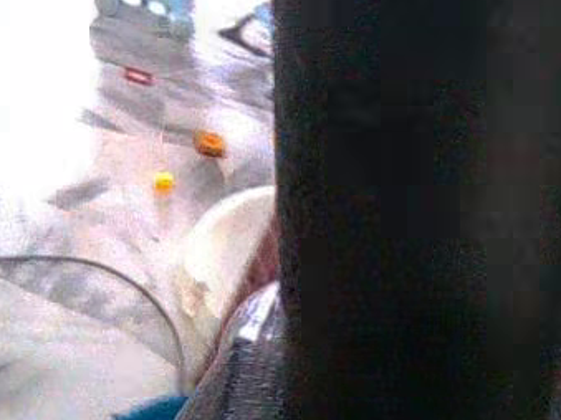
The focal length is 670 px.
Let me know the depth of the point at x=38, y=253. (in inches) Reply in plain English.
The range from the camera to the point at x=38, y=253 is 47.0 inches.
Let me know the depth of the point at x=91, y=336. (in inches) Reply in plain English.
The range from the camera to the point at x=91, y=336 is 42.9 inches.
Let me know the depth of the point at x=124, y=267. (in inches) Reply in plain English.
The range from the camera to the point at x=124, y=267 is 49.0 inches.
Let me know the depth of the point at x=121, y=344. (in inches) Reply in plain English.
The range from the camera to the point at x=121, y=344 is 43.1 inches.
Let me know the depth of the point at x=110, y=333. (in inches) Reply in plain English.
The range from the camera to the point at x=110, y=333 is 43.5 inches.
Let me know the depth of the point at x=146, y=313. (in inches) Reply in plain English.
The range from the camera to the point at x=146, y=313 is 46.2 inches.
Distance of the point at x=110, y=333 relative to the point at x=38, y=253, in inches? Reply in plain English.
As the crow flies, the point at x=38, y=253 to the point at x=110, y=333 is 8.2 inches.
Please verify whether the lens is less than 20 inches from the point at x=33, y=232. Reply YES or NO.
NO
